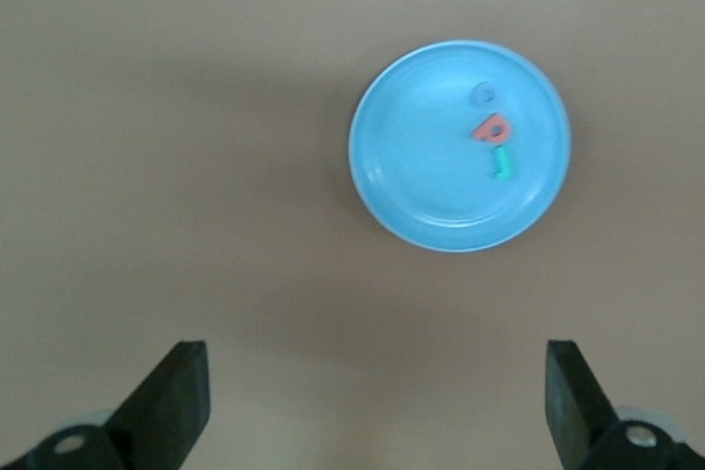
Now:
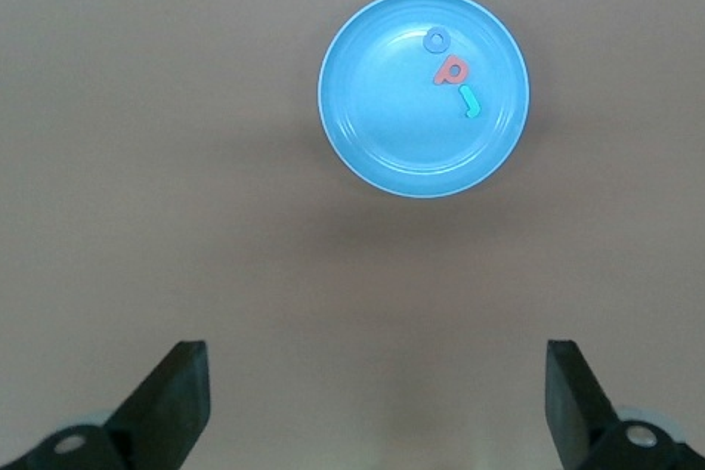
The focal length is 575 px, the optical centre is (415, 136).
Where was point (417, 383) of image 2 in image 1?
[372, 425]
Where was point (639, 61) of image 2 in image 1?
[674, 163]
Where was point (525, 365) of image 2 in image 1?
[483, 428]
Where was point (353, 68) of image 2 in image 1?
[394, 103]
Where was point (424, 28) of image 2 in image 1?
[476, 80]
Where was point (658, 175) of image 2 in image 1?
[661, 275]
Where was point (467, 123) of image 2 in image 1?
[494, 184]
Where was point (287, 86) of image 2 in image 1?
[320, 103]
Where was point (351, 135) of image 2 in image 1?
[374, 174]
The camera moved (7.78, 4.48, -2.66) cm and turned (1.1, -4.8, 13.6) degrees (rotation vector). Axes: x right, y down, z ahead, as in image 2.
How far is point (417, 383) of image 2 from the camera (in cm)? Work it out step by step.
Match in image 1: (372, 425)
Lens distortion: small
Without the rotation = (372, 425) rotated by (-1.1, 4.8, -13.6) degrees = (491, 436)
Parallax in x = 491 − 417 = 74 px
Pixels from centre = 491 − 415 = 76 px
Depth = (focal length × move right − pixels from centre × move ahead) ÷ parallax = (575 × 7.78 − 76 × (-2.66)) ÷ 74 = (4473.5 − (-202.16)) ÷ 74 = 4675.66 ÷ 74 = 63.2 cm
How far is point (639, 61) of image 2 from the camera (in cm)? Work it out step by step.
Match in image 1: (674, 163)
Lens distortion: small
Without the rotation = (674, 163) rotated by (-1.1, 4.8, -13.6) degrees = (734, 105)
Parallax in x = 734 − 639 = 95 px
Pixels from centre = 734 − 415 = 319 px
Depth = (focal length × move right − pixels from centre × move ahead) ÷ parallax = (575 × 7.78 − 319 × (-2.66)) ÷ 95 = (4473.5 − (-848.54)) ÷ 95 = 5322.04 ÷ 95 = 56.0 cm
